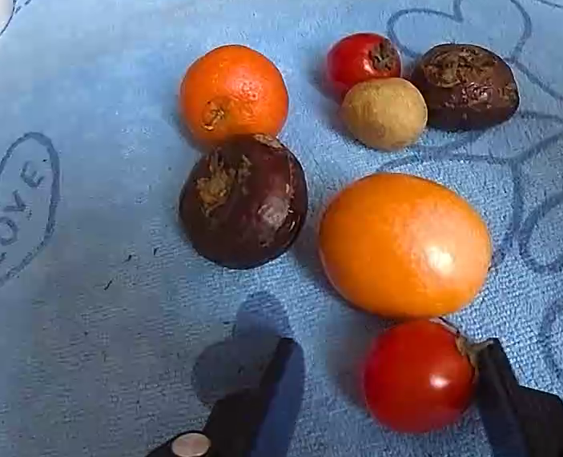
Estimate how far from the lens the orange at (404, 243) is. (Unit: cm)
11.1 centimeters
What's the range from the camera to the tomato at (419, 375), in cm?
10.0 centimeters
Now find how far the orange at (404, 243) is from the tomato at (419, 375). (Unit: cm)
3.1 centimeters
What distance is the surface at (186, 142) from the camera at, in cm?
18.9 centimeters
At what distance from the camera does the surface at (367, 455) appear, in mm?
110 millimeters
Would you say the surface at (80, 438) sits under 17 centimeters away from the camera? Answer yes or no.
yes
